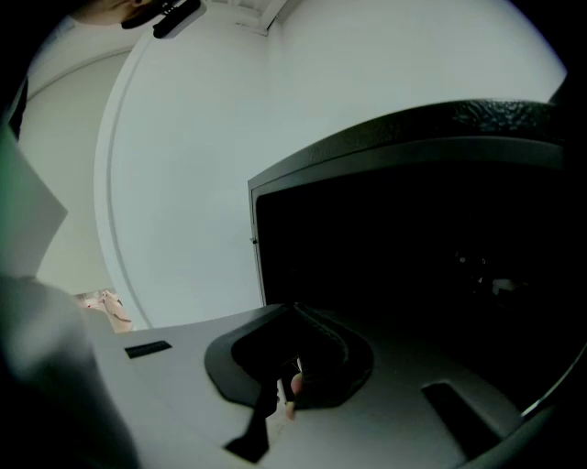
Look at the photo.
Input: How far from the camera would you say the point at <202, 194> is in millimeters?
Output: 586 mm
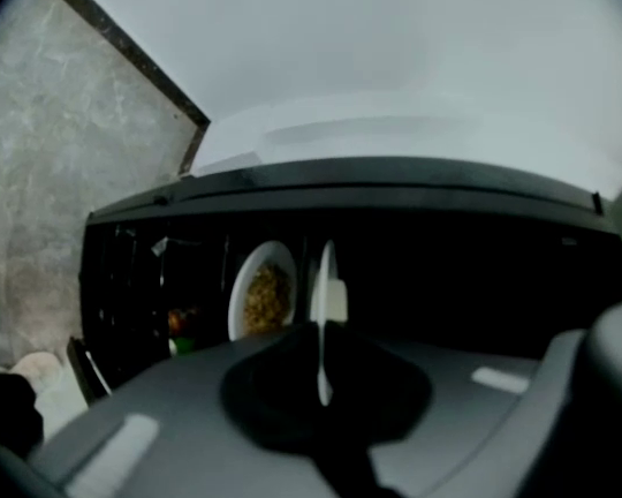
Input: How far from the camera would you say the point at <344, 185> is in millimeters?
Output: 89 mm
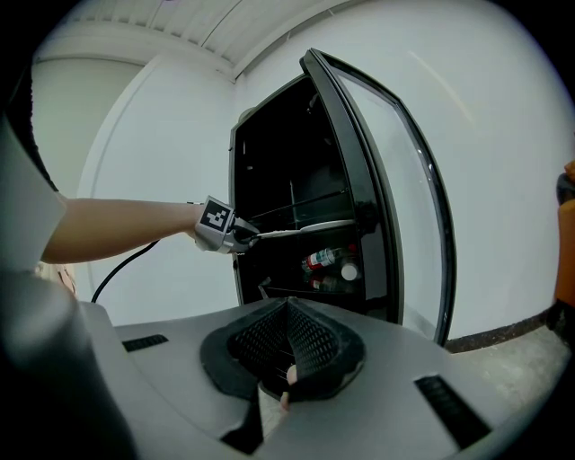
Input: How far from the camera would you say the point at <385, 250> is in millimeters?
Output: 129 mm
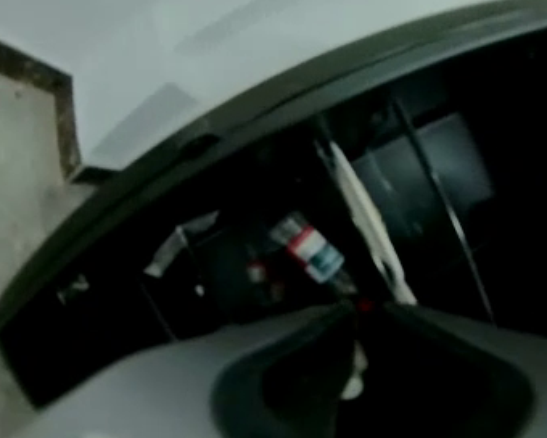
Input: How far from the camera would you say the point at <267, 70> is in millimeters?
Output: 501 mm
